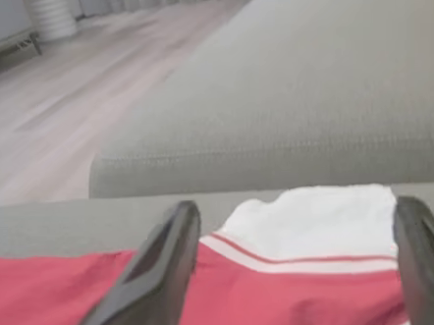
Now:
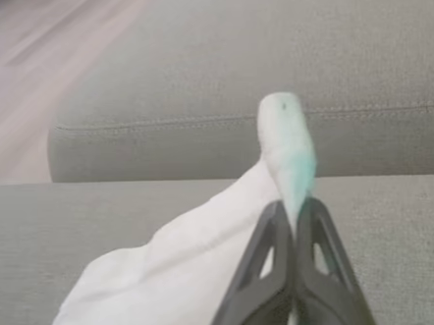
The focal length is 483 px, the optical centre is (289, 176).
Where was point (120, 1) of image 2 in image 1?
[129, 76]
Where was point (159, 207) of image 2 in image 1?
[220, 199]
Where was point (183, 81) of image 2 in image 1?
[219, 120]
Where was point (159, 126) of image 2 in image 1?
[198, 156]
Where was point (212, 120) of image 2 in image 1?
[246, 151]
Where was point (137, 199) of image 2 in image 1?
[199, 196]
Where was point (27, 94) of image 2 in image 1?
[39, 155]
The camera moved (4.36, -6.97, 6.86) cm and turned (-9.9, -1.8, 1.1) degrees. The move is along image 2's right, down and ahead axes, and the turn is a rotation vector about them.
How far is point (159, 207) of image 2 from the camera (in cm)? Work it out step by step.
In image 1: (220, 199)
Lens distortion: small
Without the rotation = (220, 199) rotated by (9.9, 1.8, -1.1) degrees = (235, 116)
Shift in y = 116 - 207 = -91 px
Pixels from centre = 116 - 176 = -60 px
Depth = (focal length × move down - pixels from centre × move ahead) / shift = (483 × (-6.97) - (-60) × 6.86) / (-91) = (-3366.51 - (-411.6)) / (-91) = -2954.91 / (-91) = 32.5 cm
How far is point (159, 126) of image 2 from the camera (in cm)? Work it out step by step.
In image 1: (198, 156)
Lens distortion: small
Without the rotation = (198, 156) rotated by (9.9, 1.8, -1.1) degrees = (211, 73)
Shift in y = 73 - 126 = -53 px
Pixels from centre = 73 - 176 = -103 px
Depth = (focal length × move down - pixels from centre × move ahead) / shift = (483 × (-6.97) - (-103) × 6.86) / (-53) = (-3366.51 - (-706.58)) / (-53) = -2659.93 / (-53) = 50.2 cm
